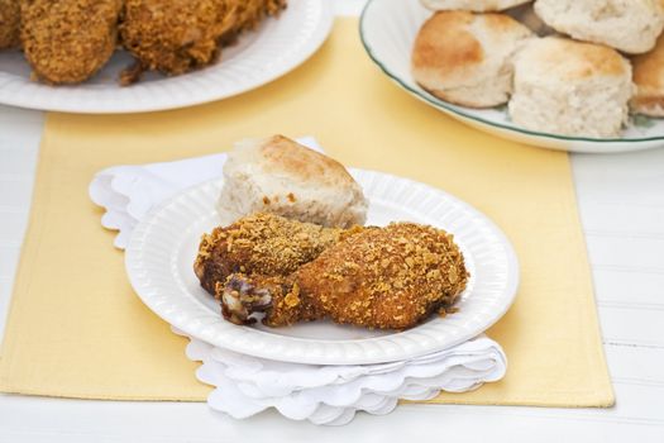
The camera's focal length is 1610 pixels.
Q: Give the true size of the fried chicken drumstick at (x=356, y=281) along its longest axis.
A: 13.5 cm.
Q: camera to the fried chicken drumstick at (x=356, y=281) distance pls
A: 88.9 cm.
